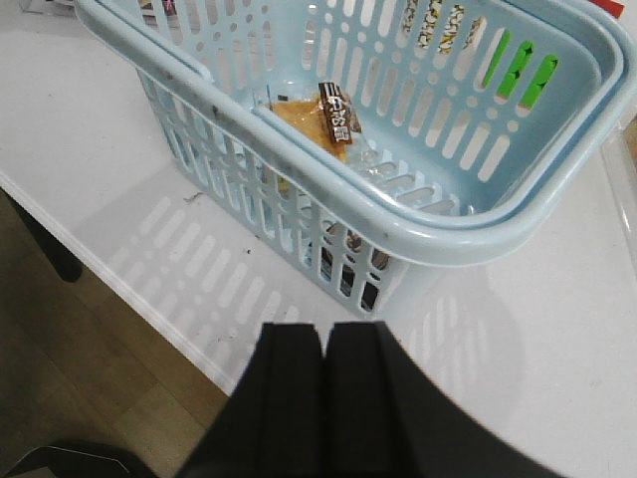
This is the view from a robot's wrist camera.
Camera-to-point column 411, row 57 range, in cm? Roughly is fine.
41 cm

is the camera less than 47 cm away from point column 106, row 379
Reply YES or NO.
NO

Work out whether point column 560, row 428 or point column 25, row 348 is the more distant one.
point column 25, row 348

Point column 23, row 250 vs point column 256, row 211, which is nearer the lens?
point column 256, row 211

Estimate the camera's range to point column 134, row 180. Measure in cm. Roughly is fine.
45 cm

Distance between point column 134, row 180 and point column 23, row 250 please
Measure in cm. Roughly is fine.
106 cm

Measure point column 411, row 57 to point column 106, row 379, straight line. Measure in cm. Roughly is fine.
105 cm

